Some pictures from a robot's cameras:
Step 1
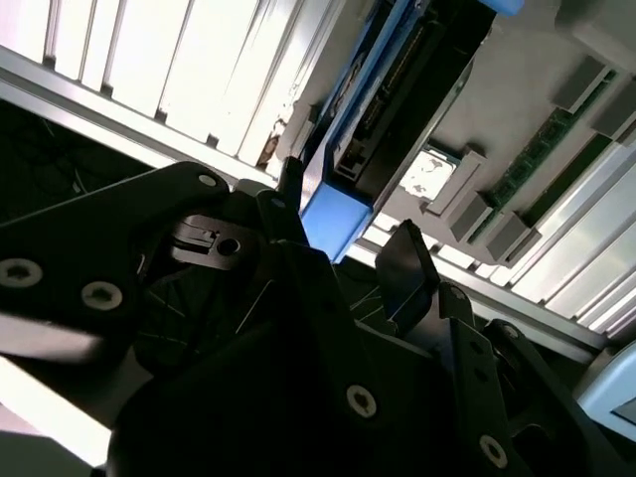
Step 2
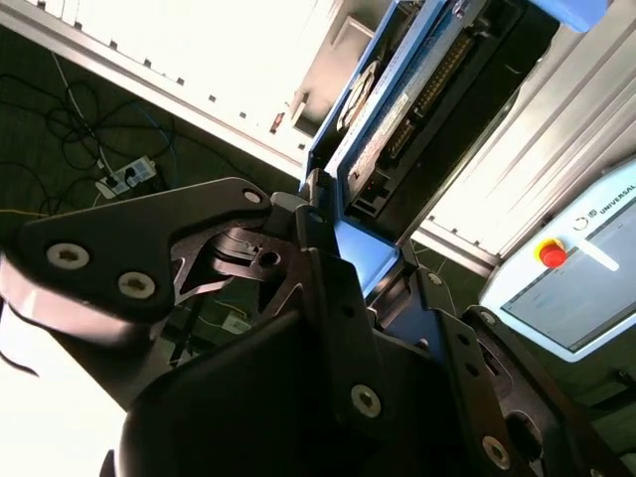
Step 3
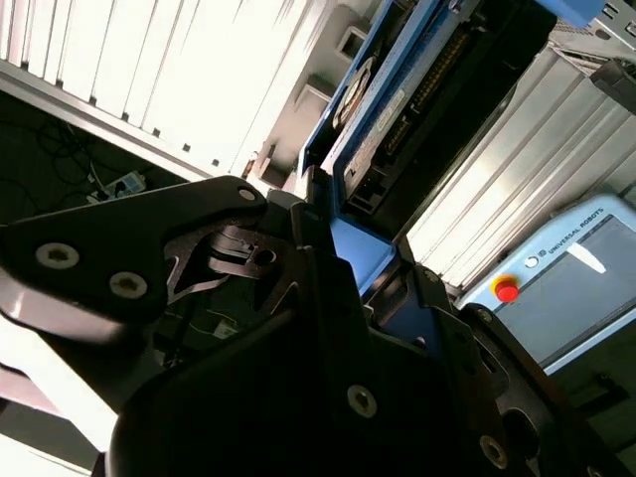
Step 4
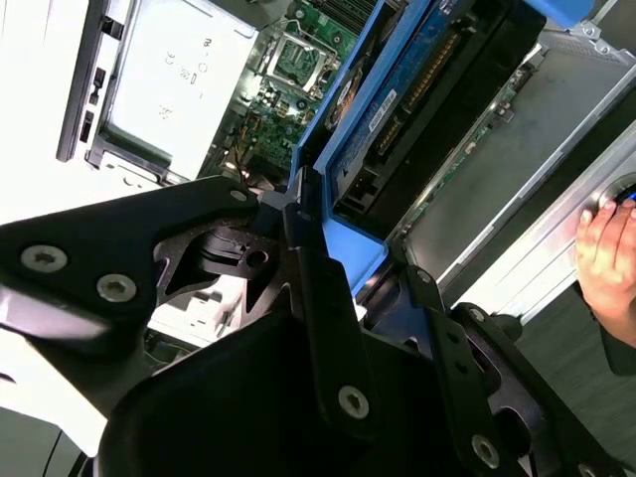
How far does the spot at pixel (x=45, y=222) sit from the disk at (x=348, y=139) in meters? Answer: ~0.110 m
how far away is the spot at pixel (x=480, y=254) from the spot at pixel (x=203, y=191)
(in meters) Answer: ~0.296 m
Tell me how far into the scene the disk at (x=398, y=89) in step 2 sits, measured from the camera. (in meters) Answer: ~0.137 m
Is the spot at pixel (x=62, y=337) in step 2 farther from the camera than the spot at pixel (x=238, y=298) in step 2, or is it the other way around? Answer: the spot at pixel (x=238, y=298) in step 2
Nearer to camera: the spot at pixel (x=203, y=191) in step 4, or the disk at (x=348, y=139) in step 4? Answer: the spot at pixel (x=203, y=191) in step 4
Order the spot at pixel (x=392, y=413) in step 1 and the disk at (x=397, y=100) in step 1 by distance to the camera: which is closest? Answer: the spot at pixel (x=392, y=413) in step 1
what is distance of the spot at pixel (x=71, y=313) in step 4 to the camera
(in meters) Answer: ~0.061 m
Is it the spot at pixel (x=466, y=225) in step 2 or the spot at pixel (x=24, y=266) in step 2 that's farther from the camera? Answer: the spot at pixel (x=466, y=225) in step 2
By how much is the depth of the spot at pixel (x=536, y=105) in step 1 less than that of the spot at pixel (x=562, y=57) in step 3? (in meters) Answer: 0.164 m
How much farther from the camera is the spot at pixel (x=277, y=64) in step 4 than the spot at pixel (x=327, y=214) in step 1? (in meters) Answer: 0.265 m
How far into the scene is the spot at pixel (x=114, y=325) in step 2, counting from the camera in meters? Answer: ~0.063 m
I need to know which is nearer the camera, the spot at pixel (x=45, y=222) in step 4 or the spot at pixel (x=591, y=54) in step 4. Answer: the spot at pixel (x=45, y=222) in step 4
